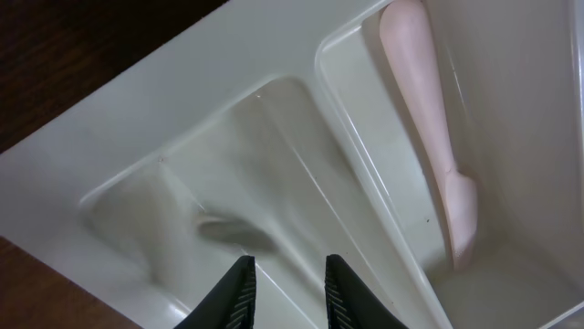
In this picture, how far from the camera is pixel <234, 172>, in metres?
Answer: Around 0.136 m.
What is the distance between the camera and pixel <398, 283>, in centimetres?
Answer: Approximately 19.2 cm.
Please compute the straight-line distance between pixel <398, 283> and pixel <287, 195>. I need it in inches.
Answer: roughly 4.1 in
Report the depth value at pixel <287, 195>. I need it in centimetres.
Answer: Roughly 14.7 cm.
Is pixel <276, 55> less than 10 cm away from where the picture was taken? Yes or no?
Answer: yes
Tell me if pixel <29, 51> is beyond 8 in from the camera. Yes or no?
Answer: no
